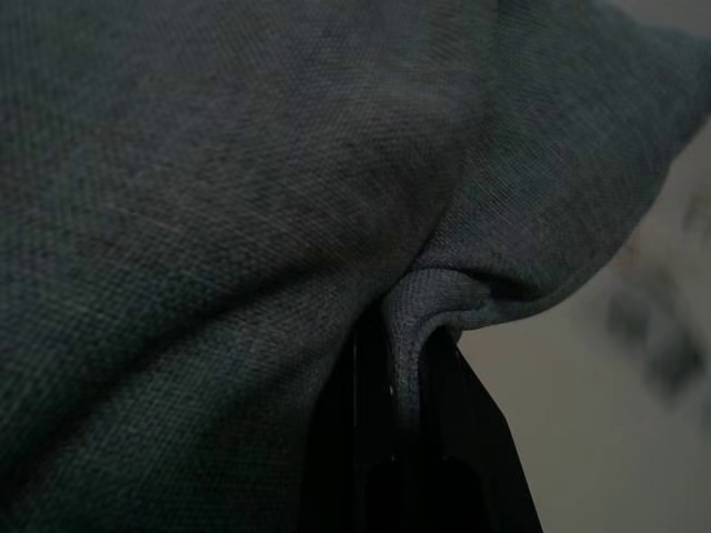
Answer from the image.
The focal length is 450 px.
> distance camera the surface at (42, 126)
~5.6 centimetres
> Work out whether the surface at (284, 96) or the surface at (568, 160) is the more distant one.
the surface at (568, 160)
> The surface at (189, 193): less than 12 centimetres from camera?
yes
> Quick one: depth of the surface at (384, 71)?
~6.7 centimetres
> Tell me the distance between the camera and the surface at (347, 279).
~7.0 centimetres
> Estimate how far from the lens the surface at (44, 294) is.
~5.3 centimetres
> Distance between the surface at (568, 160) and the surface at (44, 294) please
~8.6 centimetres
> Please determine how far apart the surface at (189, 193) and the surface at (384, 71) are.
~3.4 centimetres
